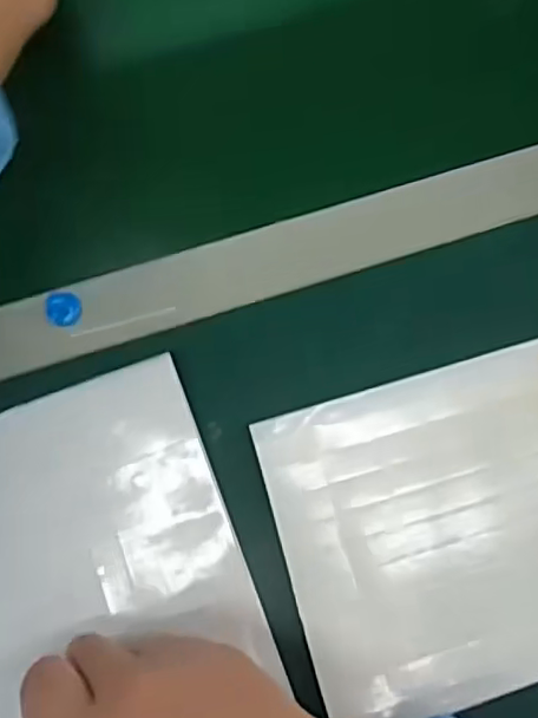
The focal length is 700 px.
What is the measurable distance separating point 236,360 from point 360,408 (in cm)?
7.3

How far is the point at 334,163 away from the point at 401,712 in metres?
0.454

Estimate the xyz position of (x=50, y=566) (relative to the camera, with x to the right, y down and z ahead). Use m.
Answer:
(-0.129, 0.122, 0.424)

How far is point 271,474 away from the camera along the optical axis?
36.4cm

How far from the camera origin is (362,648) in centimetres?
35.5

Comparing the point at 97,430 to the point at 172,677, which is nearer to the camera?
the point at 172,677

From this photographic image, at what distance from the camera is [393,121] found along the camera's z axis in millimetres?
609

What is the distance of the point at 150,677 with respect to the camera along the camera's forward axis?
29.5cm

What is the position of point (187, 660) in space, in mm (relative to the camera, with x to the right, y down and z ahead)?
(-34, 125, 303)

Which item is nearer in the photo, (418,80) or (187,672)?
(187,672)

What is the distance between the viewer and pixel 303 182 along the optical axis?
2.128 ft

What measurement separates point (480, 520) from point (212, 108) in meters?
0.440

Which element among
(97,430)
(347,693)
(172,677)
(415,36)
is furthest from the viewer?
(415,36)

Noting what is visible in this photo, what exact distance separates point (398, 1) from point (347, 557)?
1.466 feet

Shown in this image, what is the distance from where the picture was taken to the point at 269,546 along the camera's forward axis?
1.183 ft

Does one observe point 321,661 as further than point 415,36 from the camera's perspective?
No

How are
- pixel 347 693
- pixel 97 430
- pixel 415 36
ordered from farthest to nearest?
pixel 415 36
pixel 97 430
pixel 347 693

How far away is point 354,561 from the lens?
0.367m

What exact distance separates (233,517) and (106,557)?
12.6 cm

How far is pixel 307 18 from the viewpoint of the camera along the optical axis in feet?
1.936

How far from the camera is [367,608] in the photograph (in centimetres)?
36.2

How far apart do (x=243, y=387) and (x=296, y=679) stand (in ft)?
0.480

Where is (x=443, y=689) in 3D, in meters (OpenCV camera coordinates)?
(0.084, 0.159, 0.351)
